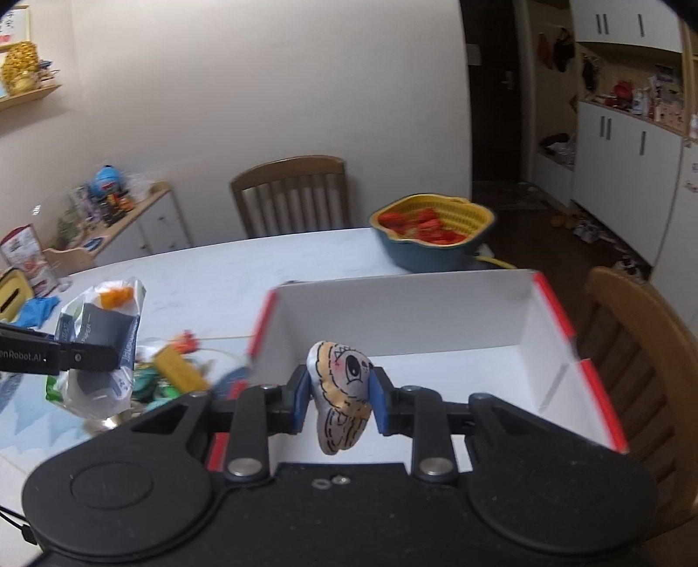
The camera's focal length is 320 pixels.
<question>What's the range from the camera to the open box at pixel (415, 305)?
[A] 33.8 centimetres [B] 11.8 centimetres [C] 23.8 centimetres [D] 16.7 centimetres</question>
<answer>A</answer>
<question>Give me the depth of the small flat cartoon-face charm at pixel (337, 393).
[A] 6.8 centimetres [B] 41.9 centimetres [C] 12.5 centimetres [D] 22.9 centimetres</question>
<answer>C</answer>
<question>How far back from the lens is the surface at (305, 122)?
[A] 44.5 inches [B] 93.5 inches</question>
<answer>A</answer>
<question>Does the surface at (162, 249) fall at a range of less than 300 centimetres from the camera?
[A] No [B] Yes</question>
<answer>B</answer>
